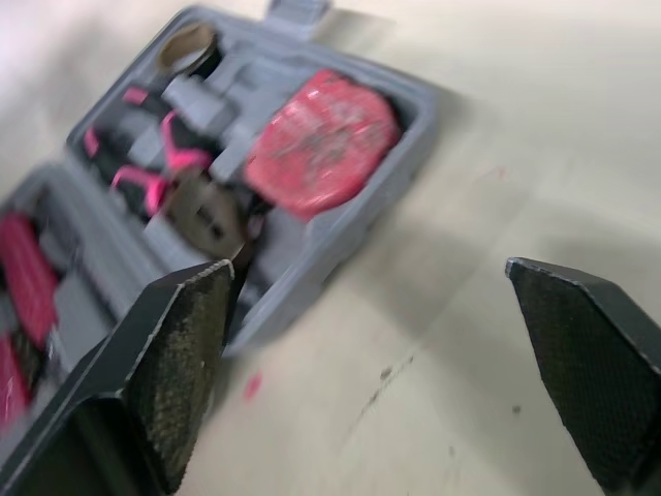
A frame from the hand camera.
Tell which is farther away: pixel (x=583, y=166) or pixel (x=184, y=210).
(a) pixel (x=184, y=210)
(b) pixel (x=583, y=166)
a
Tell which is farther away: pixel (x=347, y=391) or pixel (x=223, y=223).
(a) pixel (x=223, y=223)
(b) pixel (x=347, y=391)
a
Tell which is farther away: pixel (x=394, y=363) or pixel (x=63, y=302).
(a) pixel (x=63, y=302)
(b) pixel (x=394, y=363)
a
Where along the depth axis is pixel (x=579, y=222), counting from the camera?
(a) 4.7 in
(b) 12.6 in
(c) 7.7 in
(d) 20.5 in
a
